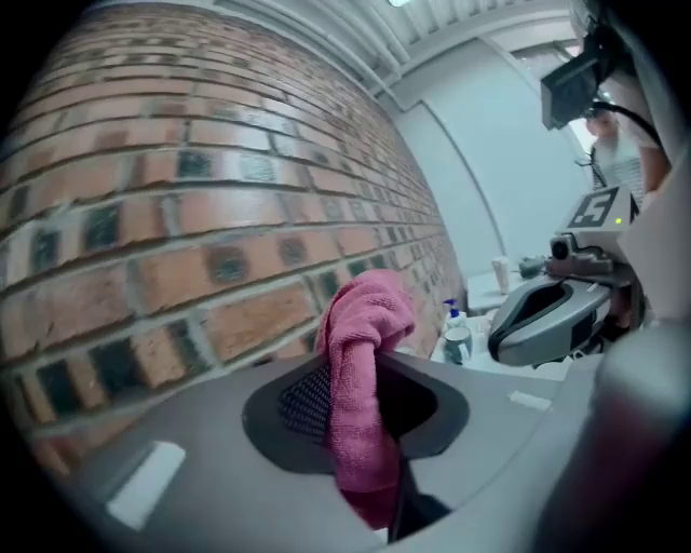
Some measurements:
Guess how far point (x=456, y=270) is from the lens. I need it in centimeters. 104 centimeters
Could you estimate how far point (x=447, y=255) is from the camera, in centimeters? 92 centimeters
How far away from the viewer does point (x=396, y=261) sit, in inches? 15 inches
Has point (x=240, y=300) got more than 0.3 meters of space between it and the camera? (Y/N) N
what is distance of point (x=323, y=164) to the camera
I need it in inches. 11 inches
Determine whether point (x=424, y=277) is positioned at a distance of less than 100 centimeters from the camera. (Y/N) Y
